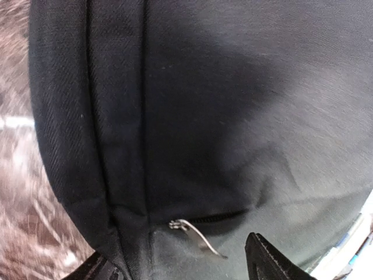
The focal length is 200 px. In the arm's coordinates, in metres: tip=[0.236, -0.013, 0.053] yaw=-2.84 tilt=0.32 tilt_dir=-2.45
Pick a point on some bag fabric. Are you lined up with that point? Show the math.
Bag fabric: pixel (221, 99)
Where the gripper would land: (167, 205)
Error right in the image: about 0.035 m
Error up in the image: about 0.068 m
Image right, in the arm's axes = (cos(yaw), sin(yaw)) = (cos(-2.84), sin(-2.84)) = (-0.955, -0.297)
Image up, in the arm's axes = (-sin(yaw), cos(yaw)) = (0.297, -0.955)
Move = error right * image right + error up * image up = 0.035 * (-0.955, -0.297) + 0.068 * (0.297, -0.955) = (-0.013, -0.075) m
Goal = tip + move = (0.236, -0.013) + (-0.013, -0.075) = (0.223, -0.088) m
Distance to move = sqrt((-0.013)^2 + (-0.075)^2) = 0.076 m
Lined up (within 0.02 m)? 0.076 >= 0.02, so no
